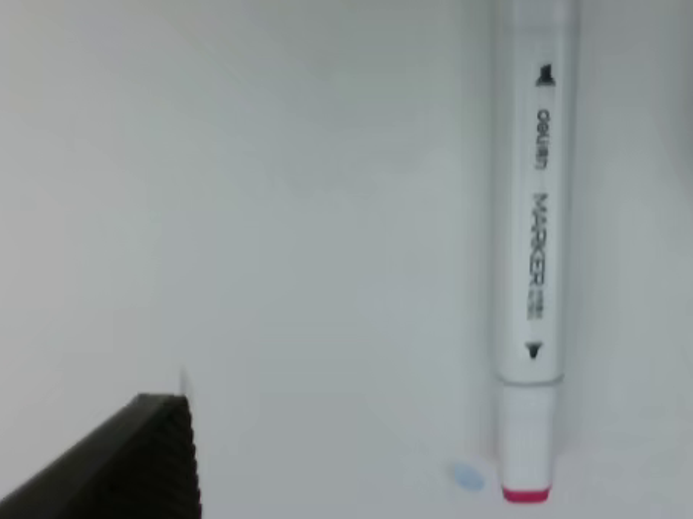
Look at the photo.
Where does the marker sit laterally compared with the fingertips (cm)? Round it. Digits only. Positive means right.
+1
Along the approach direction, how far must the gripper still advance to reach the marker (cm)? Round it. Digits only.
6
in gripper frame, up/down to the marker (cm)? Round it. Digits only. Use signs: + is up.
+1
